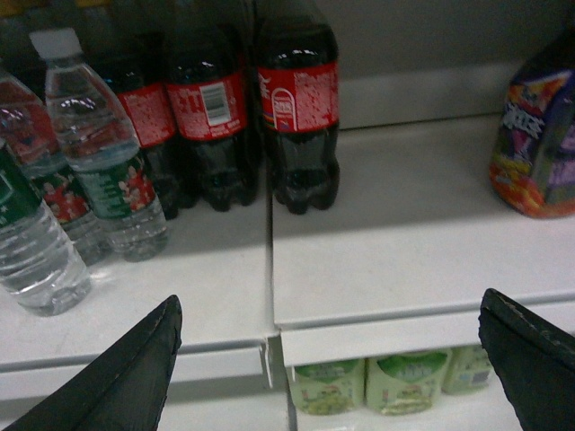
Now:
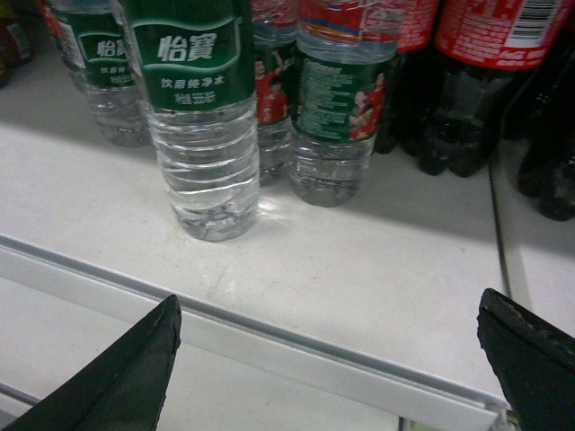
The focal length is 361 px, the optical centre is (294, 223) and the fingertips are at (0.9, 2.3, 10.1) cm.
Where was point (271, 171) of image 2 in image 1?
[100, 249]
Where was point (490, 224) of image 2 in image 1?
[262, 232]
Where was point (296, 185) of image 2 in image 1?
[119, 253]
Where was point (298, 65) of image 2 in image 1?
[76, 177]
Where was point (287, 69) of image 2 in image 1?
[73, 181]
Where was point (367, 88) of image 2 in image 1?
[125, 178]
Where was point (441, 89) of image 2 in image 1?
[198, 157]
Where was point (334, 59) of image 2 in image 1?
[92, 169]
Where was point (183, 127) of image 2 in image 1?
out of view
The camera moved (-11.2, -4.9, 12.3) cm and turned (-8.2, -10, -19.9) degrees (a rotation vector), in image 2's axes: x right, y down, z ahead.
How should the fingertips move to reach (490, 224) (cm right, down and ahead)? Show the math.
Same point in image 1: (262, 232)
Lens distortion: small
Corrected for the turn = (262, 232) rotated by (8.2, 10, 19.9) degrees = (332, 180)
Parallax in x = 332 - 490 = -158 px
Pixels from centre = 332 - 294 = 38 px
Depth = (focal length * move right - pixels from centre * move ahead) / parallax = (361 * (-11.2) - 38 * 12.3) / (-158) = (-4043.2 - 467.4) / (-158) = -4510.6 / (-158) = 28.5 cm
Right of the camera = (x - centre x) * depth / focal length = (490 - 294) * 28.5 / 361 = 15.5 cm
Down from the camera = (y - centre y) * depth / focal length = (224 - 223) * 28.5 / 361 = 0.1 cm
Offset = (right, down, depth) - fingertips = (15.5, 0.1, 28.5) - (0.9, 2.3, 10.1) = (14.6, -2.2, 18.4) cm
Would the fingertips close on that exact spot? no
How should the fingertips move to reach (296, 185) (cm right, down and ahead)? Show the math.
Same point in image 1: (119, 253)
Lens distortion: small
Corrected for the turn = (119, 253) rotated by (8.2, 10, 19.9) degrees = (198, 154)
Parallax in x = 198 - 296 = -98 px
Pixels from centre = 198 - 294 = -96 px
Depth = (focal length * move right - pixels from centre * move ahead) / parallax = (361 * (-11.2) - (-96) * 12.3) / (-98) = (-4043.2 - (-1180.8)) / (-98) = -2862.4 / (-98) = 29.2 cm
Right of the camera = (x - centre x) * depth / focal length = (296 - 294) * 29.2 / 361 = 0.2 cm
Down from the camera = (y - centre y) * depth / focal length = (185 - 223) * 29.2 / 361 = -3.1 cm
Offset = (right, down, depth) - fingertips = (0.2, -3.1, 29.2) - (0.9, 2.3, 10.1) = (-0.7, -5.4, 19.1) cm
Would the fingertips close on that exact spot? no
